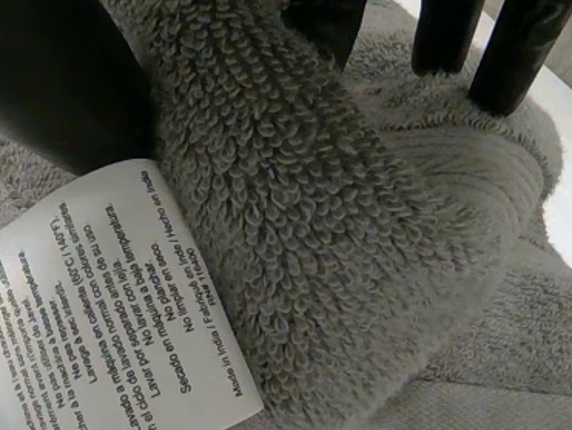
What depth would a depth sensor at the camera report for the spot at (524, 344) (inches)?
6.9
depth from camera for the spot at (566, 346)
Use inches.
6.9
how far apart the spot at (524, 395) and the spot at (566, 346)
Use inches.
0.8
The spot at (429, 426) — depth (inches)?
6.5
